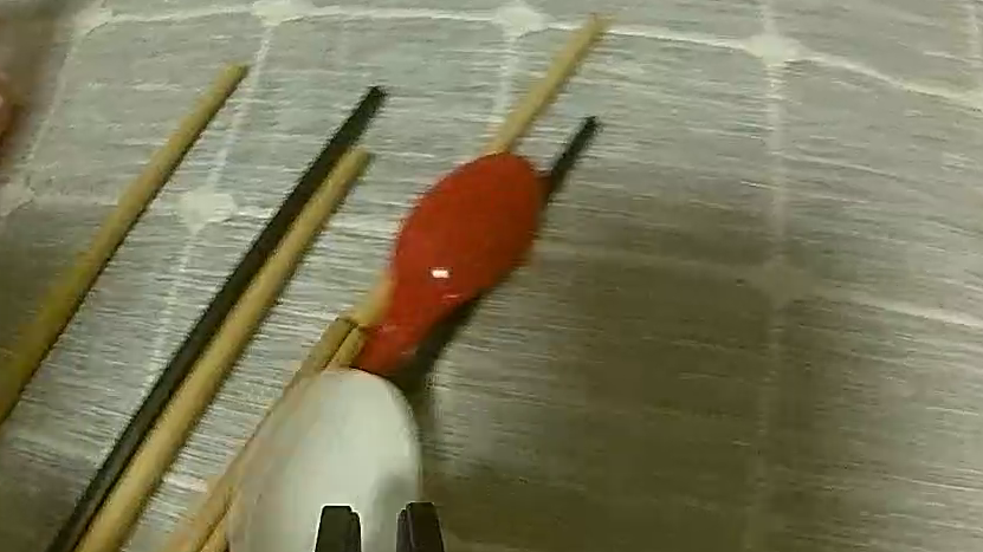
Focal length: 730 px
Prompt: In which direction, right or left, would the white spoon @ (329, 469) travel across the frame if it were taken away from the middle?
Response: Left

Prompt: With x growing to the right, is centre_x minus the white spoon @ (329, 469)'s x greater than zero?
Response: Yes

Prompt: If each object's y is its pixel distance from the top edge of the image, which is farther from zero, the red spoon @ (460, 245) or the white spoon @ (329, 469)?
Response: The white spoon

